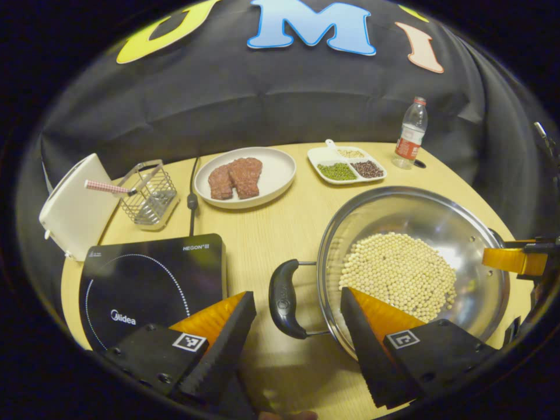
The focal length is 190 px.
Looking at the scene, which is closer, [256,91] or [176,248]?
[176,248]

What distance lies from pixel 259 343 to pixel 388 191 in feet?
0.90

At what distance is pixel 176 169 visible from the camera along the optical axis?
0.47 m

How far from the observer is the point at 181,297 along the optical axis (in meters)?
0.15

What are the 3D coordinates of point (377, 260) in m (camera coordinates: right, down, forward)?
(0.129, 0.076, 0.215)

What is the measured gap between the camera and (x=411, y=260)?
20.5 centimetres

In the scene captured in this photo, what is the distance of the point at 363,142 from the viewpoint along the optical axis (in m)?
0.53

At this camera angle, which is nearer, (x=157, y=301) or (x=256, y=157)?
(x=157, y=301)

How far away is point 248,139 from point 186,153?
195mm

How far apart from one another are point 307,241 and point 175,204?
0.28m

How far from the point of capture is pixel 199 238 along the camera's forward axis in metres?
0.22

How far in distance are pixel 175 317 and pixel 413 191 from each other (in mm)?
343

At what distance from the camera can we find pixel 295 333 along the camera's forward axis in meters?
0.11

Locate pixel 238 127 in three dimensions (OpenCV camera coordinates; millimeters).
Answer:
(-119, -260, 465)

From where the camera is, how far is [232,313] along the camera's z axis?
109 mm

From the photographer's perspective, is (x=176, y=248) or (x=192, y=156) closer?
(x=176, y=248)

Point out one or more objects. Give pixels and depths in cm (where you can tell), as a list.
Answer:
- water bottle [410,134]
- black induction cooktop [147,286]: 16.0 cm
- wire basket [153,192]
- steel pot [404,213]: 23.3 cm
- white toaster [72,213]
- cable [191,198]

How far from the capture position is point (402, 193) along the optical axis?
22.0 centimetres
